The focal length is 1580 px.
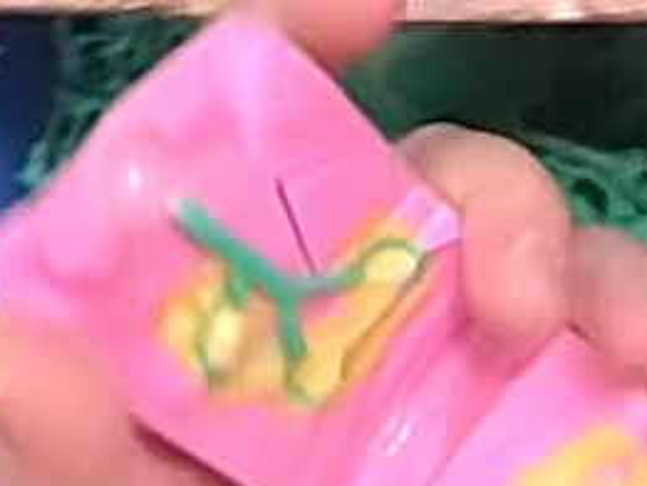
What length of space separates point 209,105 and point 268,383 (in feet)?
0.136

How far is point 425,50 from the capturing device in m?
0.336

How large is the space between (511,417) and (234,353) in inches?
1.91

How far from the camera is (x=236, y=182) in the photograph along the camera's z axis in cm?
18.9

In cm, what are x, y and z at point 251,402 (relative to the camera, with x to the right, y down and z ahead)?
(-0.9, 2.1, 20.8)

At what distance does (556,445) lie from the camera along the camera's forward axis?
0.738ft

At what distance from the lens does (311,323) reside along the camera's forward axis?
0.675 feet

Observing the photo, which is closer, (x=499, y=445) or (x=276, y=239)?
(x=276, y=239)

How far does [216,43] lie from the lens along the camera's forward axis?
18.5 cm

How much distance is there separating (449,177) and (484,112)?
0.127 metres

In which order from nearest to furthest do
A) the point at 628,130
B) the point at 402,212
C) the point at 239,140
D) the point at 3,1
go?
1. the point at 239,140
2. the point at 402,212
3. the point at 3,1
4. the point at 628,130

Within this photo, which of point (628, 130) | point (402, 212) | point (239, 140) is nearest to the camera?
point (239, 140)

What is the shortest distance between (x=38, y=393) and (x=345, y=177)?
0.049m

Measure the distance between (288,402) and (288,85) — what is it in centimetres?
4.5

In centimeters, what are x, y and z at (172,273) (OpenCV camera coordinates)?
(-1.8, 0.4, 19.1)

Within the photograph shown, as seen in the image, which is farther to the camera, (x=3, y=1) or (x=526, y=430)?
(x=3, y=1)

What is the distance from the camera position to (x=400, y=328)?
8.65 inches

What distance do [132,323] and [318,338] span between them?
0.027m

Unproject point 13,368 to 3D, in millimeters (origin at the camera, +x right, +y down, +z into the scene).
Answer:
(-33, 13, 171)

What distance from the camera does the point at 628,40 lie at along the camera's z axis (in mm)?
339

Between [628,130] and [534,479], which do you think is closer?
[534,479]

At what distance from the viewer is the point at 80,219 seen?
182mm

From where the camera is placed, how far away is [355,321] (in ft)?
0.692
